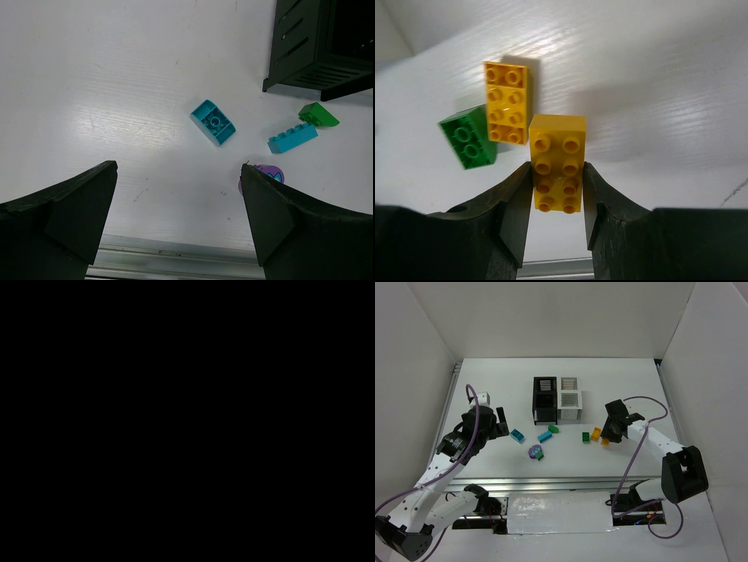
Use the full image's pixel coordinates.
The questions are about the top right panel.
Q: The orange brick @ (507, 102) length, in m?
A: approx. 0.062 metres
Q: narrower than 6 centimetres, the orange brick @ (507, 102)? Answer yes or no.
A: yes
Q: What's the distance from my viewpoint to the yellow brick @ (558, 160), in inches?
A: approx. 5.2 inches
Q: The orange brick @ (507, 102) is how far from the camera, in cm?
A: approx. 17.2 centimetres
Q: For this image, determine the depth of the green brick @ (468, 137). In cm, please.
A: approx. 19.3 centimetres
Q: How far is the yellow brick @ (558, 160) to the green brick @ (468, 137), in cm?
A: approx. 9.9 centimetres
